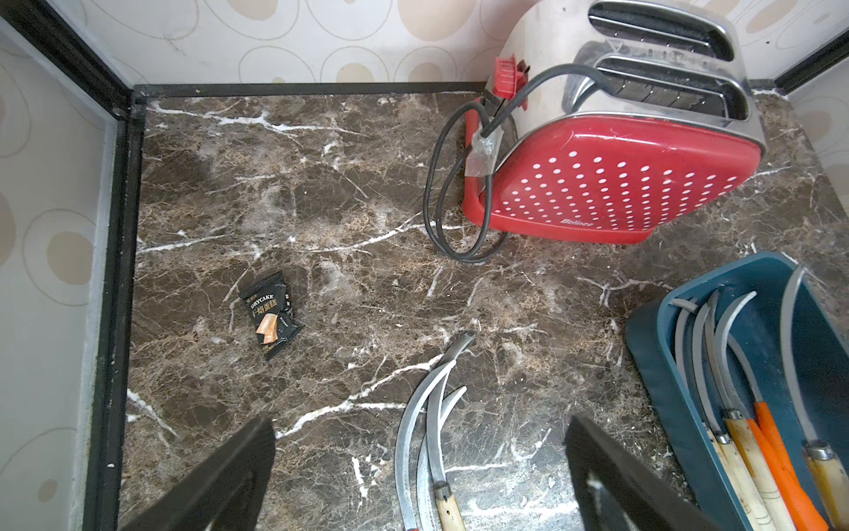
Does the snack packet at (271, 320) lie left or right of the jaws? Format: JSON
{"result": "left"}

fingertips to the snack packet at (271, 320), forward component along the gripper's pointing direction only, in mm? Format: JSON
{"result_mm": 204}

